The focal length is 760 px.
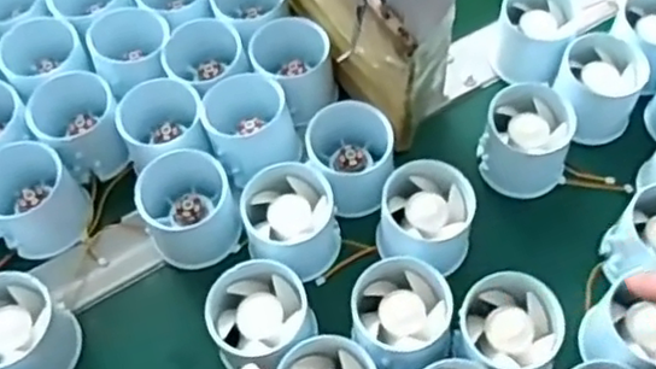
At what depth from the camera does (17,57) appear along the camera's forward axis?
519 mm

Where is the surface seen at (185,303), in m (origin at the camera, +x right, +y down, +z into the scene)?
(-0.085, 0.070, 0.467)

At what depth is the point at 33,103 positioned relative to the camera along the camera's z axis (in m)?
0.482

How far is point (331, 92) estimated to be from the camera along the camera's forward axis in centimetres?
51.3

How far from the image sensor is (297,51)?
0.512 meters

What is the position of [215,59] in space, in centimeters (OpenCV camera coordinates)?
(-7.6, -8.6, 52.0)

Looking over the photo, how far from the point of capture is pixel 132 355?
458mm

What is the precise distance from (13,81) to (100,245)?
0.411 ft

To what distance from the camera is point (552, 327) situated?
1.298 feet

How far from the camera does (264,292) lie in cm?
41.9

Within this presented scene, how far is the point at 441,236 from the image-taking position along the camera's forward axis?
424 mm

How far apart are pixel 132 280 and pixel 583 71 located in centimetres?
31.1

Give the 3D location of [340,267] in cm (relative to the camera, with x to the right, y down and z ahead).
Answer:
(0.8, 4.9, 46.3)

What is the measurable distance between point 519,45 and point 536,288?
177 mm

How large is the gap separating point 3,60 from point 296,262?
0.238 metres

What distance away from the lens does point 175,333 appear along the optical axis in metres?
0.462

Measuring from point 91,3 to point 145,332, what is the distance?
0.782 feet
